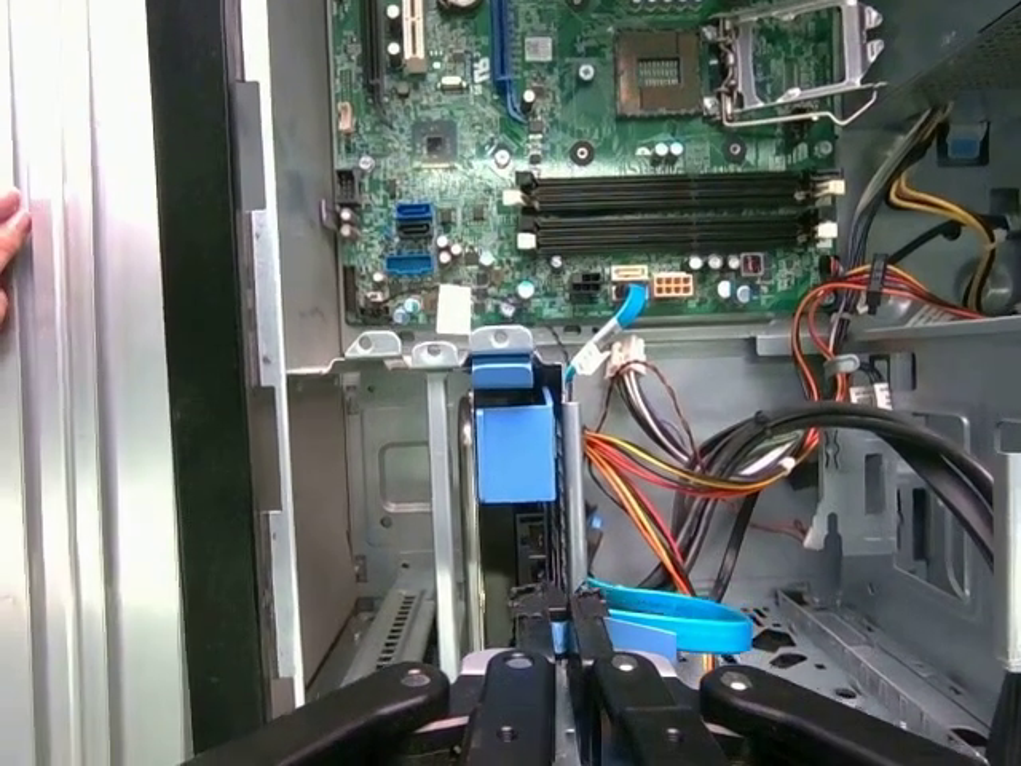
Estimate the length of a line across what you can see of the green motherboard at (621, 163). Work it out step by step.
Physical size ≈ 25.2 cm
Edge pixels: (337, 163), (833, 163)
Size in the image = 833 − 337 = 496 px
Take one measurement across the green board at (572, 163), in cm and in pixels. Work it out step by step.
Physical size ≈ 25.2 cm
Edge pixels: (337, 163), (833, 163)
Size in the image = 833 − 337 = 496 px
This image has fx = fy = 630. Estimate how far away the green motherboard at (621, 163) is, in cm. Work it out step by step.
Depth = focal length × physical size / size in the image = 630 × 25.2 / 496 = 32.0 cm
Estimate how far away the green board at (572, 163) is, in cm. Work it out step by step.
Depth = focal length × physical size / size in the image = 630 × 25.2 / 496 = 32.0 cm
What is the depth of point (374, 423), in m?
0.34
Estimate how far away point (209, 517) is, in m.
0.16
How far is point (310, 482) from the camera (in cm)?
27.0
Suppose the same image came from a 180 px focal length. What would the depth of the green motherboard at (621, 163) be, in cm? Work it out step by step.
Depth = focal length × physical size / size in the image = 180 × 25.2 / 496 = 9.1 cm
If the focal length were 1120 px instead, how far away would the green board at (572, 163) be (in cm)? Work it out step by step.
Depth = focal length × physical size / size in the image = 1120 × 25.2 / 496 = 56.9 cm
